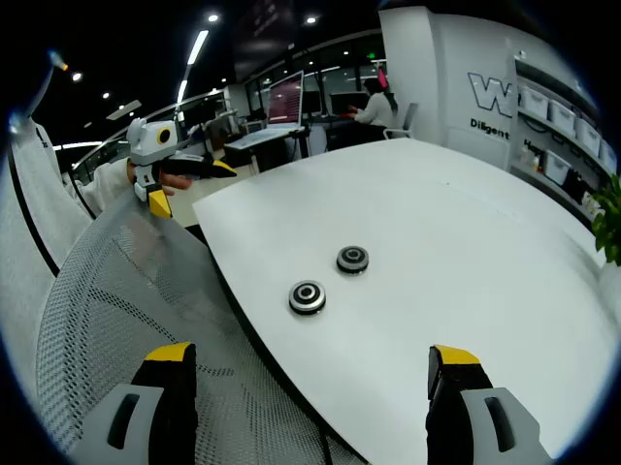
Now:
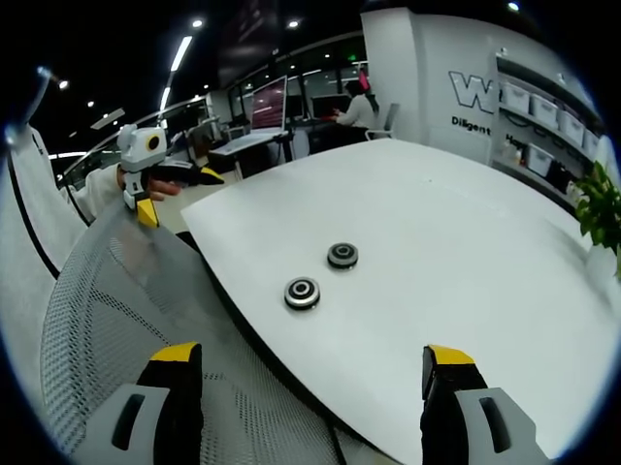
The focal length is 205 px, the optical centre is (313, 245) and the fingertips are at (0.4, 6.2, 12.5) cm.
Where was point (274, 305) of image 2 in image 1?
[278, 308]
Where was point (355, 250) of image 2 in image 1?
[366, 254]
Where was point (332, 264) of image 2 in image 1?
[341, 268]
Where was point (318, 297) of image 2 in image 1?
[324, 302]
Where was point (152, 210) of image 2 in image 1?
[165, 201]
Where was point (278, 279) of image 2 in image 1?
[285, 280]
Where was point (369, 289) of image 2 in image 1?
[378, 295]
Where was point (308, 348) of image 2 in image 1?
[310, 354]
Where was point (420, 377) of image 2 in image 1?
[426, 377]
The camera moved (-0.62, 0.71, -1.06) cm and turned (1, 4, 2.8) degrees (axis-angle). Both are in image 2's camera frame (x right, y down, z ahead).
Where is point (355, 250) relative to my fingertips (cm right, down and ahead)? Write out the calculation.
In image 1: (366, 254)
Lens distortion: small
With the camera's turn undone = (366, 254) rotated by (-1, -4, -2.8) degrees = (351, 255)
Disparity in y = 255 - 250 = 5 px, too small to triangulate
Depth by eye: about 28.2 cm
Right of the camera = (x - centre x) * depth / focal length = (355 - 313) * 28.2 / 205 = 5.8 cm
Down from the camera = (y - centre y) * depth / focal length = (250 - 245) * 28.2 / 205 = 0.7 cm
Offset = (right, down, depth) - fingertips = (5.8, 0.7, 28.2) - (0.4, 6.2, 12.5) = (5.4, -5.5, 15.7) cm
Between the fingers? no
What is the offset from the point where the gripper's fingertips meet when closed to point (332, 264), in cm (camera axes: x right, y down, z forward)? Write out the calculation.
In image 1: (341, 268)
Lens distortion: small
With the camera's turn undone = (341, 268) rotated by (-1, -4, -2.8) degrees = (328, 270)
Disparity in y = 270 - 264 = 6 px, too small to triangulate
Depth by eye: about 27.9 cm
Right of the camera = (x - centre x) * depth / focal length = (332 - 313) * 27.9 / 205 = 2.6 cm
Down from the camera = (y - centre y) * depth / focal length = (264 - 245) * 27.9 / 205 = 2.6 cm
Offset = (right, down, depth) - fingertips = (2.6, 2.6, 27.9) - (0.4, 6.2, 12.5) = (2.2, -3.6, 15.4) cm
Between the fingers? no
